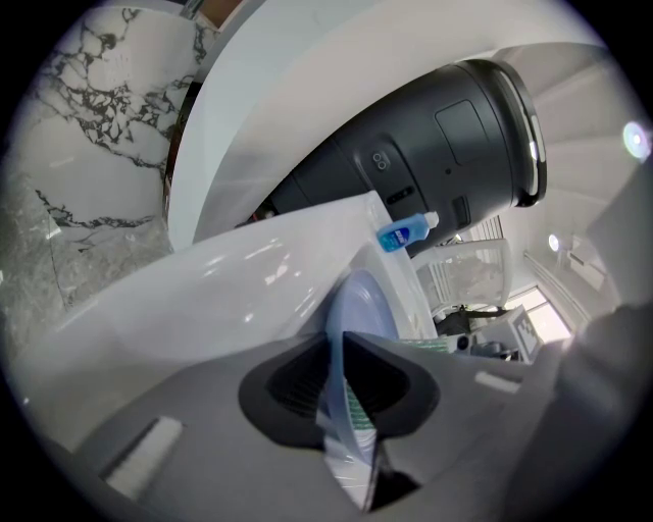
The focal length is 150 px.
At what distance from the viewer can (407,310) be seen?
0.303m

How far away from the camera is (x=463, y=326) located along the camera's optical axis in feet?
2.346

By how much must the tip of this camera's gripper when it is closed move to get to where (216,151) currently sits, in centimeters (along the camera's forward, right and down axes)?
(8.9, -20.4, -24.2)

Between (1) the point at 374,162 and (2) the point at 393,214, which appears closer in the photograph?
(1) the point at 374,162

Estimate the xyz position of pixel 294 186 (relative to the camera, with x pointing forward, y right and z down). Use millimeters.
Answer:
(468, -114, -239)

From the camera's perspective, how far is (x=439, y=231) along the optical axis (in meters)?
0.454

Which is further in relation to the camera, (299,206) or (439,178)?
(299,206)

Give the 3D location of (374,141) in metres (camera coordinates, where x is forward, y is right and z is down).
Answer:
(0.341, 0.122, -0.315)

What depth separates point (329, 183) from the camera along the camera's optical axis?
43.9 cm

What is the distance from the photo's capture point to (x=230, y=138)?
7.09 inches

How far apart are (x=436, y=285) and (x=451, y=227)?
41.0 cm

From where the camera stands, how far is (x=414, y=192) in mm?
392

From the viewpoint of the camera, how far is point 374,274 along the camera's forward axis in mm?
276

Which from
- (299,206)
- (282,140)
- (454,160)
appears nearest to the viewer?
(282,140)

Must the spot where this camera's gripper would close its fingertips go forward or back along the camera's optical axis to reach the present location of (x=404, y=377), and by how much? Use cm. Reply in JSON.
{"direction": "back", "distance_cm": 5.6}

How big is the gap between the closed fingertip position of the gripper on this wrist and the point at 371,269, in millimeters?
182

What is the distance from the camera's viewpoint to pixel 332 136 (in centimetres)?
36.0

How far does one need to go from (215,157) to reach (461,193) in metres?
0.608

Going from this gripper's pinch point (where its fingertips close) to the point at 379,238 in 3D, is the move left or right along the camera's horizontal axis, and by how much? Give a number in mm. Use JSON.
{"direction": "right", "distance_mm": 87}

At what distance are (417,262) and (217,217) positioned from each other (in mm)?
798

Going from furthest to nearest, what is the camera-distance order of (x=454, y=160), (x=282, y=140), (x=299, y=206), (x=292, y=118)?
(x=299, y=206) → (x=454, y=160) → (x=282, y=140) → (x=292, y=118)

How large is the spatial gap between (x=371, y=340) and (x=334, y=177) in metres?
0.448

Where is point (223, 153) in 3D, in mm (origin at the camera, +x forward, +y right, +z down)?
(197, -176, -177)

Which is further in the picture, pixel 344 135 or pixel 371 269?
pixel 344 135

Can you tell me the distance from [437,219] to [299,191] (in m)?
0.406

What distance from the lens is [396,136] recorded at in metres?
0.318

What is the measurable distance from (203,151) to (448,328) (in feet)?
4.189
